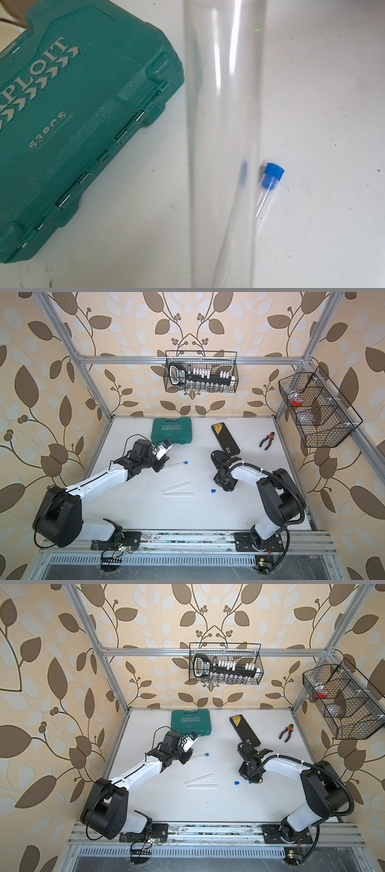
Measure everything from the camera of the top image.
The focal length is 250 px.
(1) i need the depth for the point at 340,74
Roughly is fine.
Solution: The depth of the point at 340,74 is 25 centimetres.
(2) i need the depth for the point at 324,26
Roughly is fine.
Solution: The depth of the point at 324,26 is 28 centimetres.
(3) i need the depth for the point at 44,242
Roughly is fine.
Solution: The depth of the point at 44,242 is 25 centimetres.
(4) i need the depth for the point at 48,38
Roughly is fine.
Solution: The depth of the point at 48,38 is 28 centimetres.
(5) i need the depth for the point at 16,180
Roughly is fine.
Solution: The depth of the point at 16,180 is 22 centimetres.
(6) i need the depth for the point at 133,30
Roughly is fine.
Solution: The depth of the point at 133,30 is 26 centimetres.
